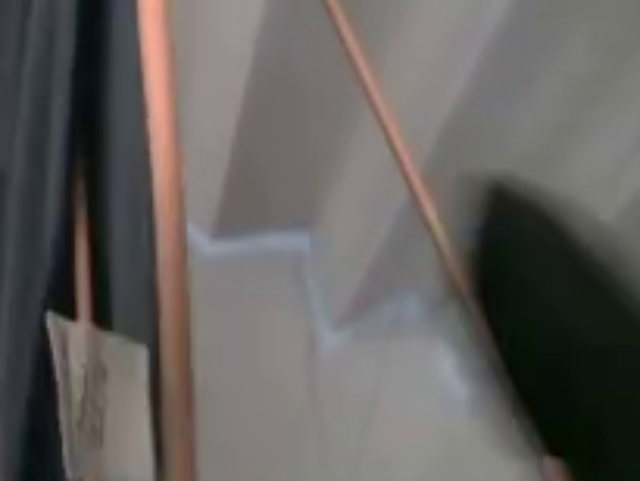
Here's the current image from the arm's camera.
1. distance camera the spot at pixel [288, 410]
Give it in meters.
Close to 1.223 m.
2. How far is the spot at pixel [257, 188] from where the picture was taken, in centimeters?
122.2 cm or so.
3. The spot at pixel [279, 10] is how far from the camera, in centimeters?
Roughly 96.8 cm from the viewpoint.
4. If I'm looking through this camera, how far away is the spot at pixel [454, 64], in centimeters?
Estimated at 93.9 cm.
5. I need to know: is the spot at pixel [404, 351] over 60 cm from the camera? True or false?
True.
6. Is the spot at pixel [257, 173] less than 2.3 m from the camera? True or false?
True.
